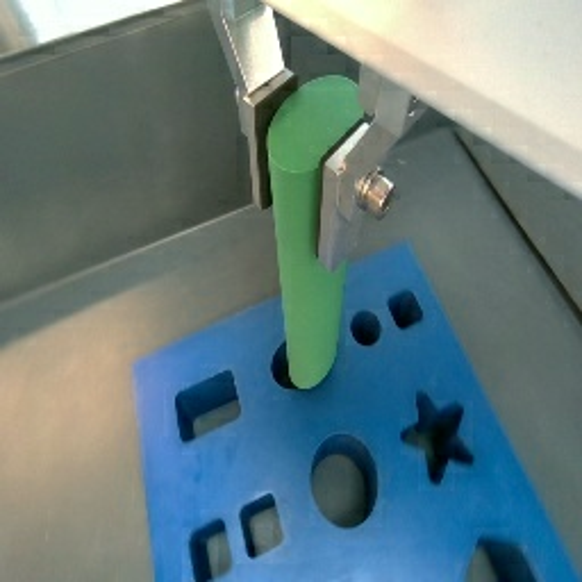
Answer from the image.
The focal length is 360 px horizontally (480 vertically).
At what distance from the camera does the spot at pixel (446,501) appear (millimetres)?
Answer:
216 millimetres
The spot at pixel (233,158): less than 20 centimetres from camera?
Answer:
no
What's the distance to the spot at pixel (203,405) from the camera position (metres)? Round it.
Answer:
0.28 metres
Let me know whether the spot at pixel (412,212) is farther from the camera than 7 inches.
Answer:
yes
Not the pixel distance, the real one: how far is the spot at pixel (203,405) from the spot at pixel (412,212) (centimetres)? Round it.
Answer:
25 centimetres
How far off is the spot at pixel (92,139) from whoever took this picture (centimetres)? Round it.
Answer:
30 centimetres
